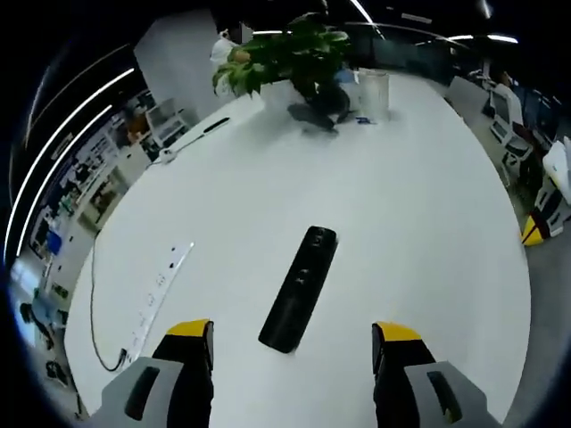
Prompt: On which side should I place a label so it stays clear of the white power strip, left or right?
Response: right

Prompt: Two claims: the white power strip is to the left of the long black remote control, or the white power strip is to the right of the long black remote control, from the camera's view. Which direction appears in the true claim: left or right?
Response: left

